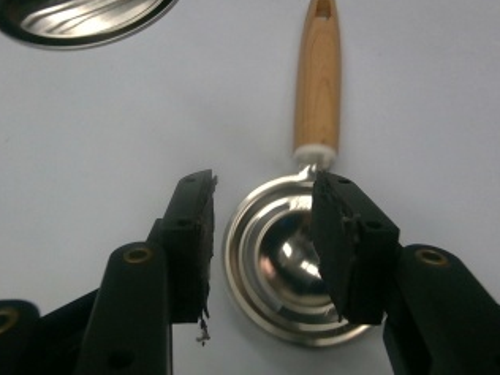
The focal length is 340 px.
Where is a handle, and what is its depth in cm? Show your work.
Position in the image: (318, 76)
Edge pixels: (298, 80), (339, 82)
Size in the image = √((339 - 298)² + (82 - 80)²) = 41 px
Physical size ≈ 2.1 cm
Distance = focal length × physical size / size in the image = 340 × 2.1 / 41 = 17.4 cm
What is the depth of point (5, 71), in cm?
21.3
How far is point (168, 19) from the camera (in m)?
0.23
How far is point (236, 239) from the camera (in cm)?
15.2
